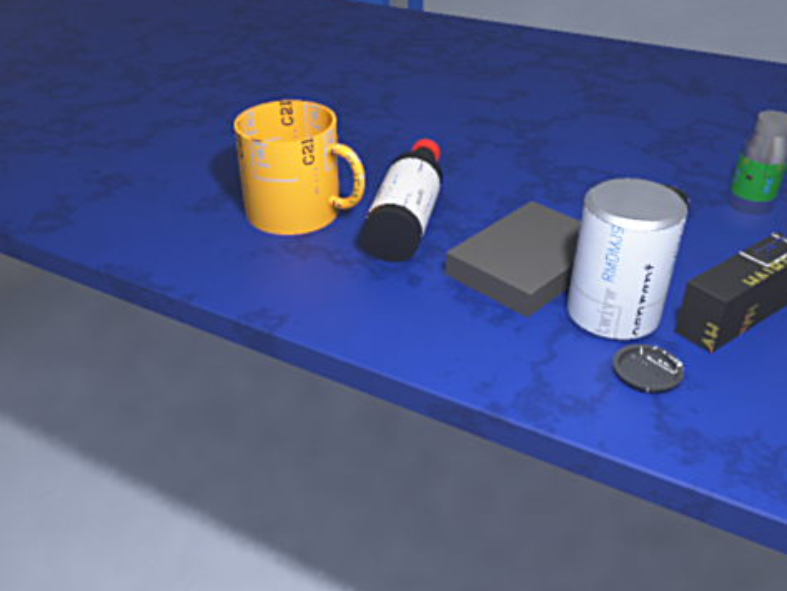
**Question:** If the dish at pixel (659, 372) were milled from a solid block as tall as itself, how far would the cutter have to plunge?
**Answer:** 0.6 centimetres

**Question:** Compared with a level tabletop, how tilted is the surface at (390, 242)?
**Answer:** 90 deg

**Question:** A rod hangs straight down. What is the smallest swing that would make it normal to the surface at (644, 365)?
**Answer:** 0 deg

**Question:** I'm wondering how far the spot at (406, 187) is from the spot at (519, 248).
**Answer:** 12.0 centimetres

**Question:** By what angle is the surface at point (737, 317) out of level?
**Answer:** 90 deg

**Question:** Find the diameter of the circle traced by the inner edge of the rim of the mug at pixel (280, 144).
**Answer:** 9.1 centimetres

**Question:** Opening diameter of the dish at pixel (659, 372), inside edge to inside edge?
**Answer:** 4.3 centimetres

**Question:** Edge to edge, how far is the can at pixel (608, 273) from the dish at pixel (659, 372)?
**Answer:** 1.1 centimetres

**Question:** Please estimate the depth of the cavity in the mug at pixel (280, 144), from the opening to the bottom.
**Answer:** 9.5 centimetres

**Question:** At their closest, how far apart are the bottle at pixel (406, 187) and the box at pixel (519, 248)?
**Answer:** 2.8 centimetres

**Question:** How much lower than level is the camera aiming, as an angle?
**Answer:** 36 deg

